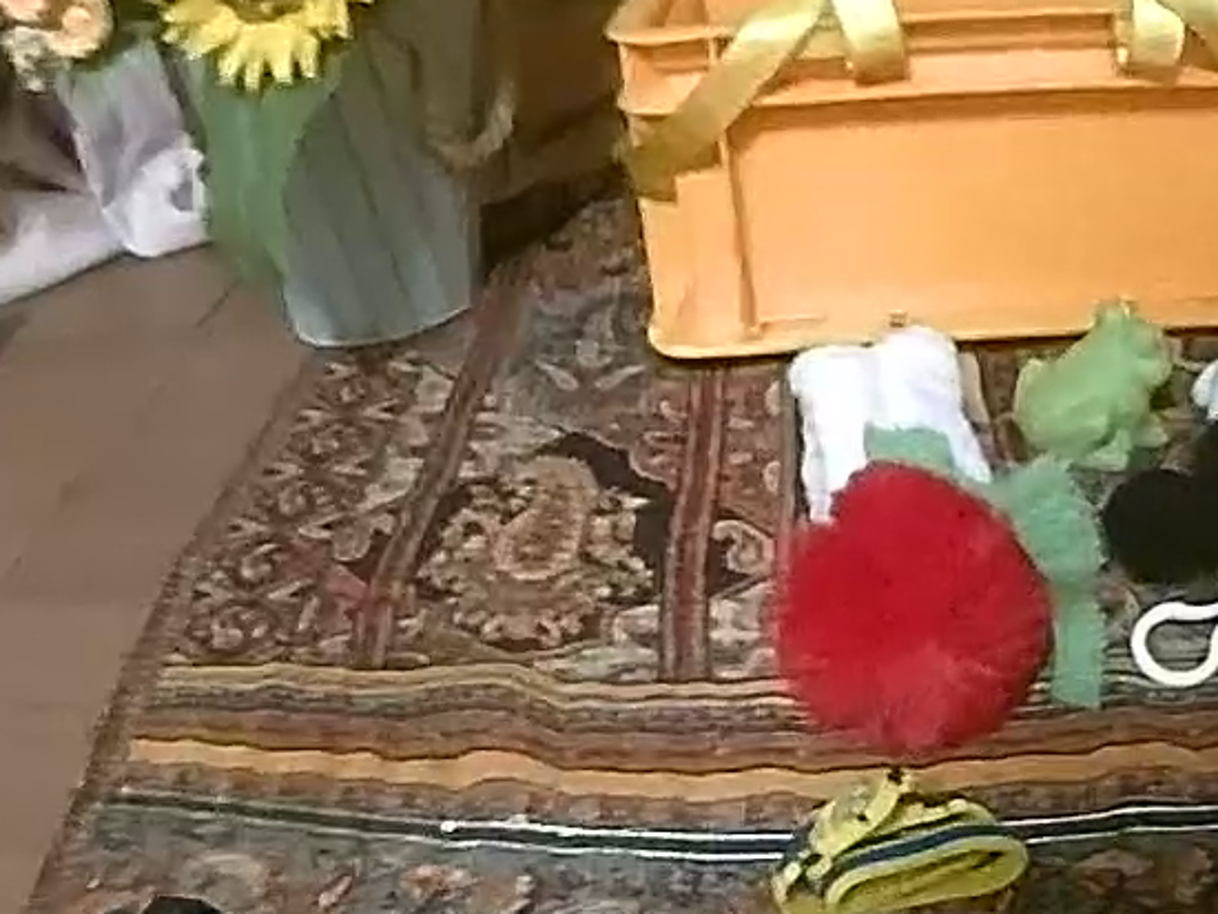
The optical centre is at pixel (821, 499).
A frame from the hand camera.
Where is the red fuzzy plush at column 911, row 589 located with respect to the camera? Answer as x, y, z in inches, with axes x right, y down, z forward. (0.9, 0.7, 13.3)
